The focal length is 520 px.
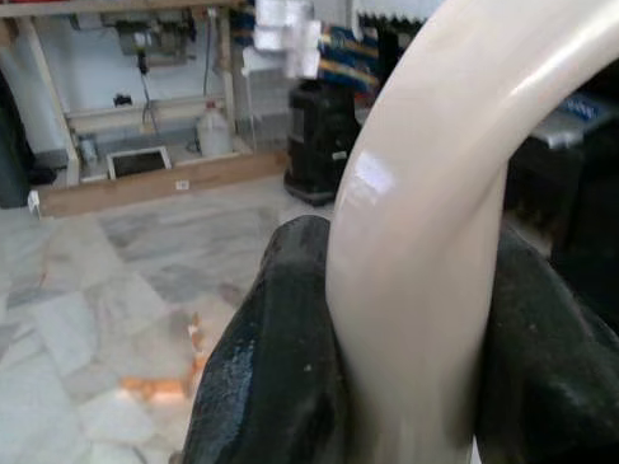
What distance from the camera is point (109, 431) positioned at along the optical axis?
40.85 inches

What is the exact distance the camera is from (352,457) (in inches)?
2.72

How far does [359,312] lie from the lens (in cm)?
6.2

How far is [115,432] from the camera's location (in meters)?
1.03

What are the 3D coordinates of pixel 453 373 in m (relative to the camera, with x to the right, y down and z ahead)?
(0.018, 0.018, 0.064)

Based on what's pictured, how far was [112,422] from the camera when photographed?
1.06 m

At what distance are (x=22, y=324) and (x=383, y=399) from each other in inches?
59.66

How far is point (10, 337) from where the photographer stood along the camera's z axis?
1.32 m

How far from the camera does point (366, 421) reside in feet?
0.22

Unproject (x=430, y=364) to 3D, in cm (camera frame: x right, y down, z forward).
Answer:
(1.5, 1.6, 6.2)

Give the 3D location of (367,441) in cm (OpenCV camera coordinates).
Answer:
(0.8, 2.8, 6.9)

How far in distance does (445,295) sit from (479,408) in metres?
0.02

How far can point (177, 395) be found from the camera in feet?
3.63

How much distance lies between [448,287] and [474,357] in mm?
13

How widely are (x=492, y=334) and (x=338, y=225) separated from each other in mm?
24

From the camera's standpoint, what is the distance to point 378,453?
0.07 m

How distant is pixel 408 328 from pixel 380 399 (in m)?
0.01

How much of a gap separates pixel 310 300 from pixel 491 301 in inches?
0.90
